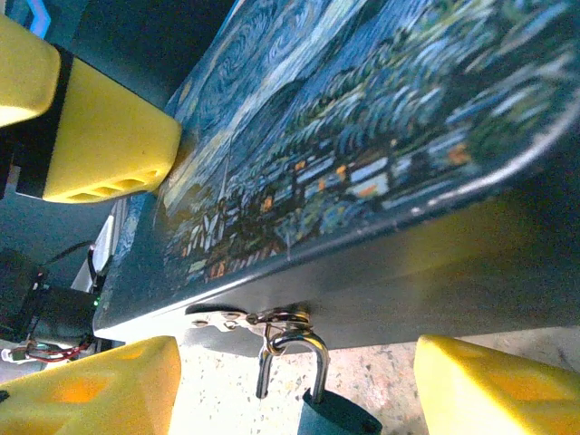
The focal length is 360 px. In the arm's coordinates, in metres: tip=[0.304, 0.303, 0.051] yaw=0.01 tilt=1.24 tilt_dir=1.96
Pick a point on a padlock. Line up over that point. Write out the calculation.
Padlock: at (331, 412)
Spot straight below the gripper: (296, 352)
Offset right in the image ≈ -0.001 m
Offset up in the image ≈ -0.013 m
Image right, in the arm's axes = (cos(yaw), sin(yaw)) = (cos(0.01), sin(0.01)) = (1.000, 0.010)
Image up, in the arm's axes = (-sin(yaw), cos(yaw)) = (-0.010, 1.000)
Move = offset right * image right + offset up * image up = -0.001 * (1.000, 0.010) + (-0.013) * (-0.010, 1.000) = (-0.001, -0.013) m
Goal = tip + move = (0.304, 0.303) + (-0.001, -0.013) = (0.303, 0.290) m
Distance to move = sqrt((-0.001)^2 + (-0.013)^2) = 0.013 m
Lined up before the move (within 0.02 m)? 0.013 < 0.02, so yes
